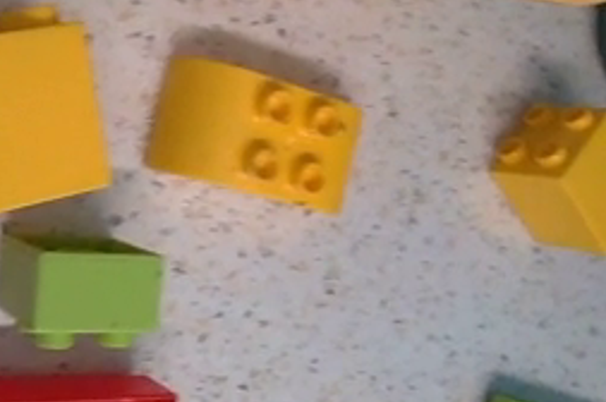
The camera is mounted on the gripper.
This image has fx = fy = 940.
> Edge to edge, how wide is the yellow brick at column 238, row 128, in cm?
3
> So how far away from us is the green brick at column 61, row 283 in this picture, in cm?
21
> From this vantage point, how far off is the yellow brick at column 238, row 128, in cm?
25
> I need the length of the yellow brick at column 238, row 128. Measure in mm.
57
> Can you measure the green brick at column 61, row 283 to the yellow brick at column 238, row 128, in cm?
6
